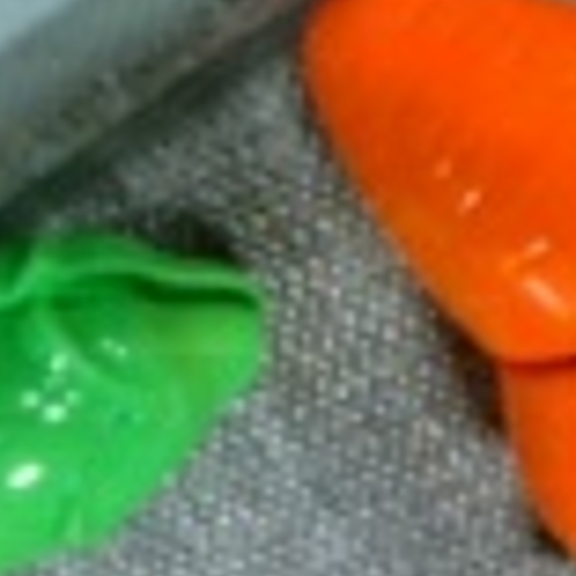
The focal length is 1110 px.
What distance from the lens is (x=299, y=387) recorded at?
0.125 m

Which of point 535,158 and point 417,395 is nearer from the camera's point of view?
point 535,158

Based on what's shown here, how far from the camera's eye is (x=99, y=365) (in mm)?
102

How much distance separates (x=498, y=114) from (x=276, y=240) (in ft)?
0.118

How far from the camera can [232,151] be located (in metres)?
0.120

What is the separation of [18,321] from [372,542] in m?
0.051

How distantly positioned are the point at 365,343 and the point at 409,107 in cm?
3.5

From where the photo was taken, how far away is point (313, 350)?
12.5cm

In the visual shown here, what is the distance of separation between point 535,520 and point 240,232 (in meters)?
0.047

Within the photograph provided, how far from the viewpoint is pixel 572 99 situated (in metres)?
0.091

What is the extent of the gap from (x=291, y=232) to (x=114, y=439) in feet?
0.106

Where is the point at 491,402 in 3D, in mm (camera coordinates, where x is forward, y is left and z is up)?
(125, -23, -13)

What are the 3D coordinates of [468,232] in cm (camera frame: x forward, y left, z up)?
(9.5, -1.5, 0.5)

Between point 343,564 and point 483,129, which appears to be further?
point 343,564

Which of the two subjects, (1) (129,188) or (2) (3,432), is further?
(1) (129,188)

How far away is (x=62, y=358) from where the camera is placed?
101 millimetres

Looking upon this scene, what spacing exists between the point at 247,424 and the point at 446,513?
25mm

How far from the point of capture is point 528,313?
9.5 cm

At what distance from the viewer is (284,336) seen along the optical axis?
4.89 inches

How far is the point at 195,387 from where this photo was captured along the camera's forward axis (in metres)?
0.107

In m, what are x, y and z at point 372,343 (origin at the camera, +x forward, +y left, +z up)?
(0.124, -0.009, -0.006)
